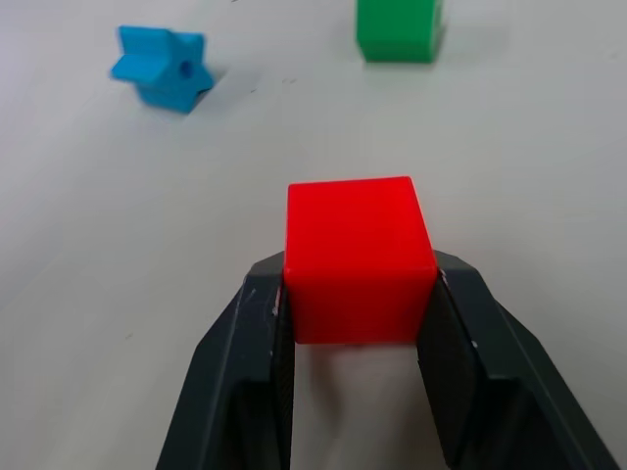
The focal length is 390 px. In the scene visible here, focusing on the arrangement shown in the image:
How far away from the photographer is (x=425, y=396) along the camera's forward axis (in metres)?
0.084

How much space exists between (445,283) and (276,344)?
0.106ft

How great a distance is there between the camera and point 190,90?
172 millimetres

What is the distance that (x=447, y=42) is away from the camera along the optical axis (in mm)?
171

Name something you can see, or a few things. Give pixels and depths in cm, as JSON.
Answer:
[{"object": "small red plastic cube", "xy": [360, 257], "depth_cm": 7.5}]

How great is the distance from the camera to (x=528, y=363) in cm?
6.0

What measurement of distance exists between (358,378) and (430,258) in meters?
0.035

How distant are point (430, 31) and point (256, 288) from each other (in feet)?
0.429

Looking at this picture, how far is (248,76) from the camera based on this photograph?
7.38 inches

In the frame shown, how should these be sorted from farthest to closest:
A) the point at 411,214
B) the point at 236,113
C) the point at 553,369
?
the point at 236,113, the point at 411,214, the point at 553,369

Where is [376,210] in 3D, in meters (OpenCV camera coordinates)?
(0.014, -0.005, 0.084)

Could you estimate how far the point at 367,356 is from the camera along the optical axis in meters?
0.092

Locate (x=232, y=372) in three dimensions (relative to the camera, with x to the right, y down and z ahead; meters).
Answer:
(-0.012, 0.022, 0.059)

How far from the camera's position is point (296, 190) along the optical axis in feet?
0.296

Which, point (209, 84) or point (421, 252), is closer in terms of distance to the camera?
point (421, 252)

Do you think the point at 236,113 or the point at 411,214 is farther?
the point at 236,113

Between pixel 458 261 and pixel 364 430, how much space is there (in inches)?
1.65

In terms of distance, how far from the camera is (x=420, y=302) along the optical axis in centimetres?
7.8
